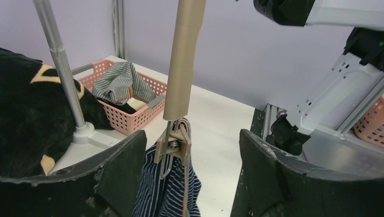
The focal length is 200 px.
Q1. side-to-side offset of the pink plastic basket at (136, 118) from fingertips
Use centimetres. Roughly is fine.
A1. 15 cm left

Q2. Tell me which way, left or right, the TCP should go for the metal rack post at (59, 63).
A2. Left

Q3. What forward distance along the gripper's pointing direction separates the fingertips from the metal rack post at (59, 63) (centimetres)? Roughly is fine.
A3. 22 cm

